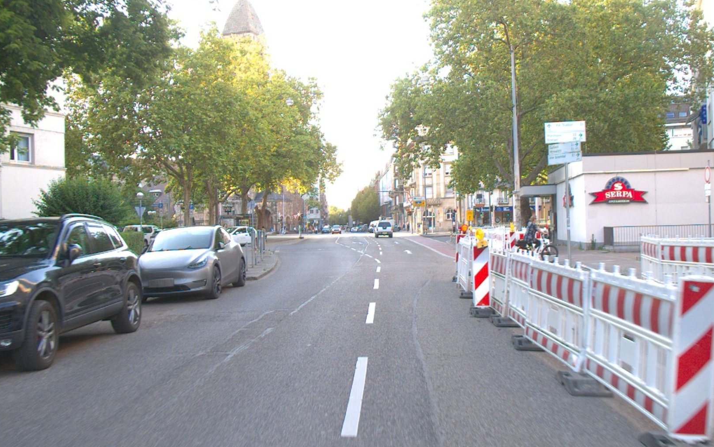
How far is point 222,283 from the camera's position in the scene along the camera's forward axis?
1633cm

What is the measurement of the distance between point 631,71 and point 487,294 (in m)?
36.0

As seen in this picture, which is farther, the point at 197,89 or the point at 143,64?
the point at 197,89

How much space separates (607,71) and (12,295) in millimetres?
39775

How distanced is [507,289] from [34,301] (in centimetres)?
685

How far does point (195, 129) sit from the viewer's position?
5433 centimetres

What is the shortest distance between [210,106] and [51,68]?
41.2 metres

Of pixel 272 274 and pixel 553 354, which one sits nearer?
pixel 553 354

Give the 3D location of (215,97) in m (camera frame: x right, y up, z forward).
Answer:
(-11.23, 9.51, 56.50)

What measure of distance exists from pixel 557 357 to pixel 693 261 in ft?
18.4

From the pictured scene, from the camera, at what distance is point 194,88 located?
57774mm

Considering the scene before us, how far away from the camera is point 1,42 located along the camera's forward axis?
1423cm

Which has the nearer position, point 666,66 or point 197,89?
point 666,66

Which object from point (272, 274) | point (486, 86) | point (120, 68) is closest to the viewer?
point (120, 68)

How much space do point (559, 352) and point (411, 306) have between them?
6019 millimetres

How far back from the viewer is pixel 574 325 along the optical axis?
7493mm

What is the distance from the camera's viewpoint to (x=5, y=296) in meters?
7.35

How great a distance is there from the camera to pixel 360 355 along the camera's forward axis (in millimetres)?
8536

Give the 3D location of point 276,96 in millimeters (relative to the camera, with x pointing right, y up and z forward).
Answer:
(-7989, 11971, 70571)

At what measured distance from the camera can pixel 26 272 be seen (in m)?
8.05

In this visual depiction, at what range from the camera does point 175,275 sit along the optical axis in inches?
598

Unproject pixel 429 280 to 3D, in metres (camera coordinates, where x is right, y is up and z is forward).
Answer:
(2.05, -1.52, 19.89)

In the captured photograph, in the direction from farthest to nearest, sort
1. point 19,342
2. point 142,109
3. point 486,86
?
point 142,109 > point 486,86 > point 19,342
